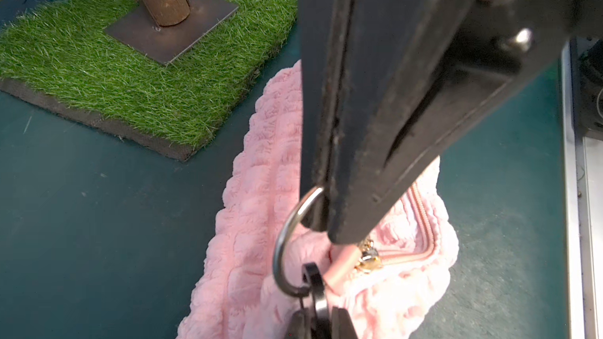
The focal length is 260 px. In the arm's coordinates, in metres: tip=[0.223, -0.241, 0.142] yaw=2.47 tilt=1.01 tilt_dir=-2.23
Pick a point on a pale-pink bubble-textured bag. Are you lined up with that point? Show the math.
Pale-pink bubble-textured bag: pixel (232, 328)
Where the gripper would land if lowered vertically: (325, 308)
Gap right in the picture ≈ -0.043 m
Gap up in the picture ≈ -0.006 m
Picture right, in the arm's axes = (cos(yaw), sin(yaw)) = (cos(2.47), sin(2.47)) = (-0.783, 0.622)
Picture up, in the arm's axes = (-sin(yaw), cos(yaw)) = (-0.622, -0.783)
Move = gap right × picture right + gap up × picture up = -0.043 × (-0.783, 0.622) + (-0.006) × (-0.622, -0.783) = (0.037, -0.022) m
Target = tip + move = (0.223, -0.241) + (0.037, -0.022) = (0.260, -0.263) m
Length of the move = √(0.037² + (-0.022)²) = 0.043 m
Lined up (within 0.02 m)? 0.043 ≥ 0.02, so no
